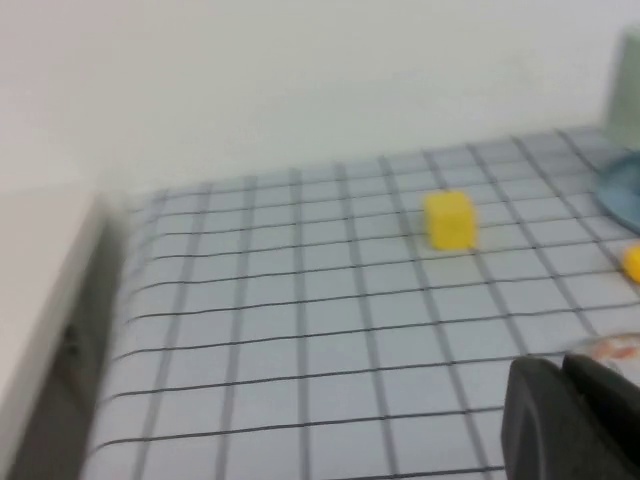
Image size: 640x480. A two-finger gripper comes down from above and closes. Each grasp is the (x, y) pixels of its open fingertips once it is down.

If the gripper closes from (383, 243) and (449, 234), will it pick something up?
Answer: No

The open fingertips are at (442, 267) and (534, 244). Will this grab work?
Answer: No

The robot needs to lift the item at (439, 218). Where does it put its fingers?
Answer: [[415, 238], [480, 227]]

